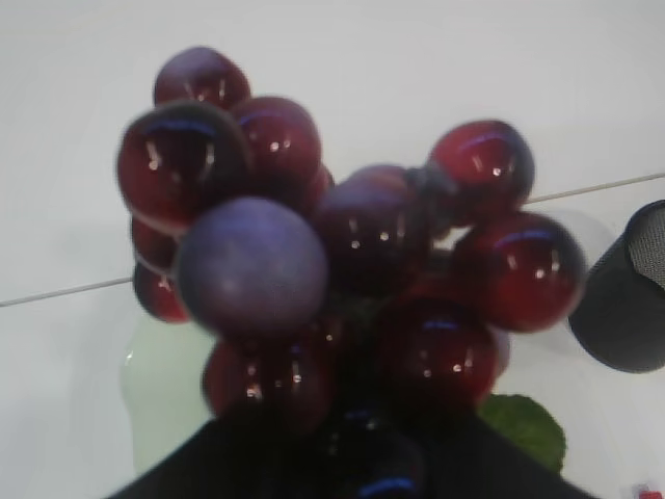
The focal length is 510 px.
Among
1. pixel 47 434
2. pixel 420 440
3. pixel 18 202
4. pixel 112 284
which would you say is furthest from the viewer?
pixel 18 202

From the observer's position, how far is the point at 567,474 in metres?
0.34

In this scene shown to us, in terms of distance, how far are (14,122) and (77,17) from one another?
0.16 m

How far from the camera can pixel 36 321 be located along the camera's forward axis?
417mm

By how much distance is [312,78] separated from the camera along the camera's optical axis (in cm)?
54.0

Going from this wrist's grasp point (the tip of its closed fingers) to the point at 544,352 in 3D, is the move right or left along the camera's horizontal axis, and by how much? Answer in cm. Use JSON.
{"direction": "right", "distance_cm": 15.6}

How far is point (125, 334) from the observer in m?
0.41

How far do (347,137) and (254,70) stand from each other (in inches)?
5.44

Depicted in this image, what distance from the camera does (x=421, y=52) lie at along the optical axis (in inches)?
21.69

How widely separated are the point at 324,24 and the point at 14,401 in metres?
0.47

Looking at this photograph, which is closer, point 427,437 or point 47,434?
point 427,437

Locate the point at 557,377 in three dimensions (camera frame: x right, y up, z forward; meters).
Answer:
(0.163, -0.106, 0.375)

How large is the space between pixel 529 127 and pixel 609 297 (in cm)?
21.2

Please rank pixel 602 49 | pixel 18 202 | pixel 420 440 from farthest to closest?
pixel 602 49 → pixel 18 202 → pixel 420 440

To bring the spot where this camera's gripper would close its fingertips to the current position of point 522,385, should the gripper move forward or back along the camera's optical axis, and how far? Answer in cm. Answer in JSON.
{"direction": "forward", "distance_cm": 25.3}

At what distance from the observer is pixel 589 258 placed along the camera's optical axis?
423mm

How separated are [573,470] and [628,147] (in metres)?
0.29

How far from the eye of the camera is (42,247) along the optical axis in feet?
1.48

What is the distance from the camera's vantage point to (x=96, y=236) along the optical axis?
45.4 cm

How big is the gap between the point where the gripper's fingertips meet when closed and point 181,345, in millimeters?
277

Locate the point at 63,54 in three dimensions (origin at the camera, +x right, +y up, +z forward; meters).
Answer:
(-0.300, 0.199, 0.575)

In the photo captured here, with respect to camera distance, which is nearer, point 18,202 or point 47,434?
point 47,434

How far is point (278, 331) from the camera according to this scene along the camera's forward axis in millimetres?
74

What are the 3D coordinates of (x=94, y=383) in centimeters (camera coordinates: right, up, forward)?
(-18.1, -11.3, 38.9)

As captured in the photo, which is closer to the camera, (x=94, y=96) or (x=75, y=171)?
(x=75, y=171)

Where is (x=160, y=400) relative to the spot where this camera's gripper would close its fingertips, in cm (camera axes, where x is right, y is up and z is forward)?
(-11.7, -8.0, 22.1)

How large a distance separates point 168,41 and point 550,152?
0.42 metres
